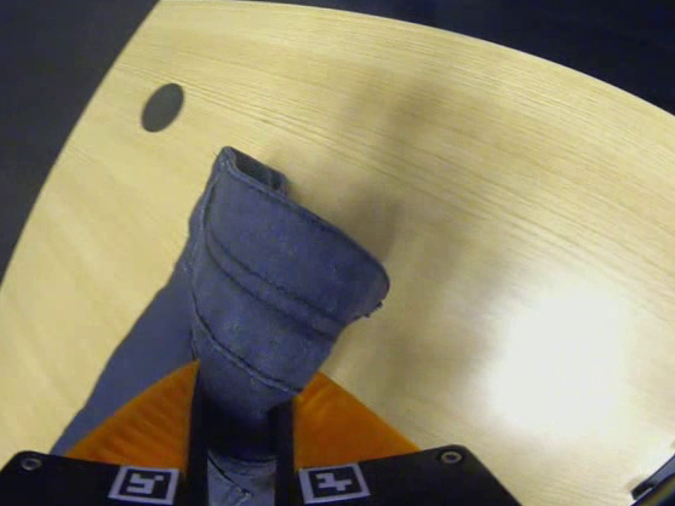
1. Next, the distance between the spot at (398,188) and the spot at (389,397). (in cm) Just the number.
14.1
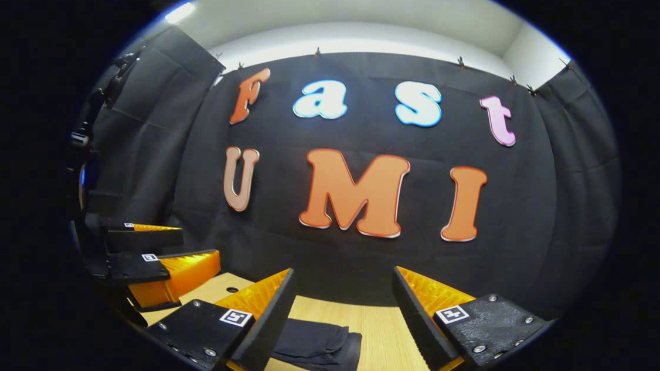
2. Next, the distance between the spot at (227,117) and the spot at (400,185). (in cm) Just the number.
90.0
